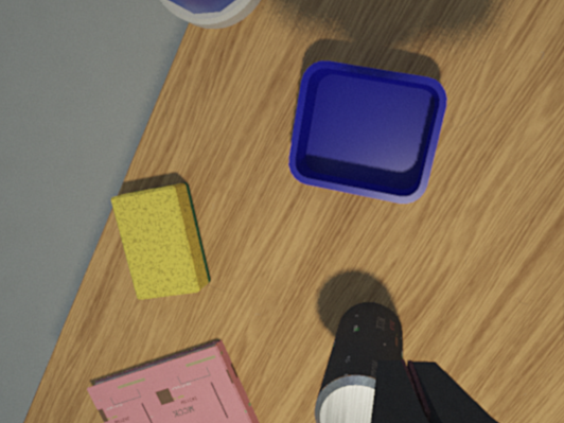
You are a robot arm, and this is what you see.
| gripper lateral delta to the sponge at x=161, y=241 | left 14.0 cm |
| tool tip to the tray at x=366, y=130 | 27.9 cm |
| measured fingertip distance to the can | 16.5 cm |
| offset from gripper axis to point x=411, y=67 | right 5.3 cm, up 7.4 cm |
